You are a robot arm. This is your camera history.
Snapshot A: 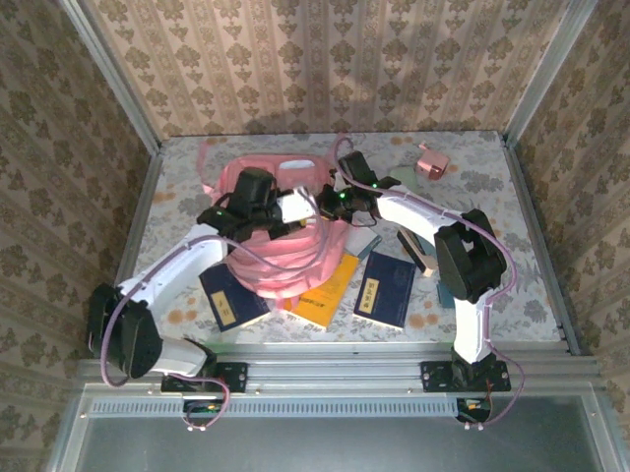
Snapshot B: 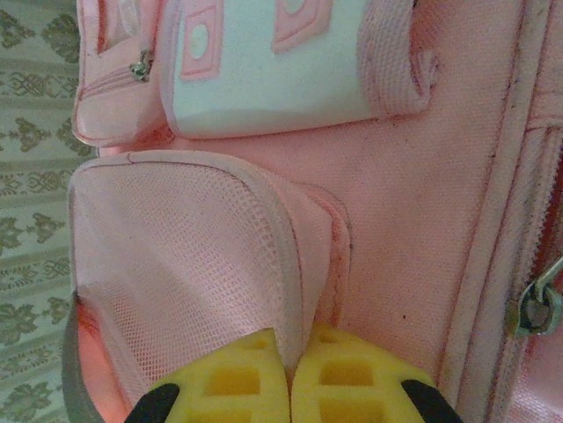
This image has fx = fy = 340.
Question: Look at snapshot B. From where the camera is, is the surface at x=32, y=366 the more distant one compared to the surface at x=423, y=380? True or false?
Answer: True.

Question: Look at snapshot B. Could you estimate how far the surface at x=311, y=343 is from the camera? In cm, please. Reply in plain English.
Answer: Roughly 7.9 centimetres.

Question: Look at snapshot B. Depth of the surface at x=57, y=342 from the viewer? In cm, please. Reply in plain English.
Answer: Its depth is about 57.1 centimetres.

